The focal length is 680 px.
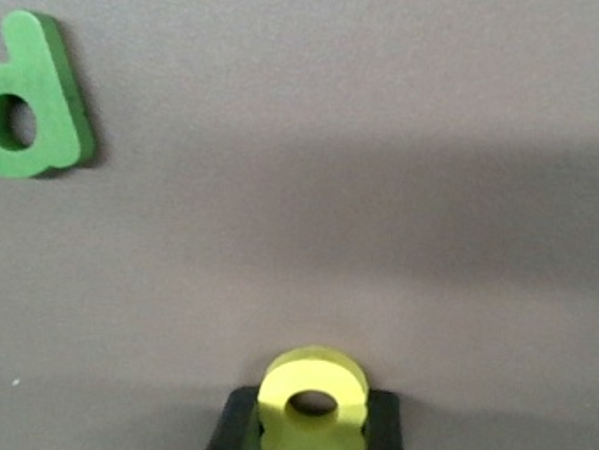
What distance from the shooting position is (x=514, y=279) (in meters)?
0.15

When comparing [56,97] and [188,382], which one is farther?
[188,382]

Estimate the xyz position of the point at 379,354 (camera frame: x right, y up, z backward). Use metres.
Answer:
(0.018, -0.029, -0.155)

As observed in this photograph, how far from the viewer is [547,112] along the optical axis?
0.14 m

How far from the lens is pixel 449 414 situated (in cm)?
15.7

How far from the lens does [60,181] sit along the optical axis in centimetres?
15.4

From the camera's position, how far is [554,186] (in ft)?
0.46

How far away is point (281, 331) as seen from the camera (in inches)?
6.16

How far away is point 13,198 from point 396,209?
8.5 centimetres

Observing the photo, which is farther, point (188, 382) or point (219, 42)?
point (188, 382)

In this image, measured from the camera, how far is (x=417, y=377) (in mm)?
155

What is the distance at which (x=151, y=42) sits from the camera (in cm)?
14.4

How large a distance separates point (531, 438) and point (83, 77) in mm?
129

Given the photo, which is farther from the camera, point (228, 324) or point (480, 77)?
point (228, 324)

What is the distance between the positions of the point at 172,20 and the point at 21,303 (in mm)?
74

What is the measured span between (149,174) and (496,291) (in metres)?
0.08

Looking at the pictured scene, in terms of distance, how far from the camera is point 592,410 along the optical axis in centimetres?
15.2

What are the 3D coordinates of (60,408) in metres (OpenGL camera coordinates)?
(-0.056, -0.043, -0.168)

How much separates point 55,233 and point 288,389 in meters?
0.06

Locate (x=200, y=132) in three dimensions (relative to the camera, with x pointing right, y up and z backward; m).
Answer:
(-0.021, 0.020, -0.147)

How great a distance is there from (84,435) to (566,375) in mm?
114
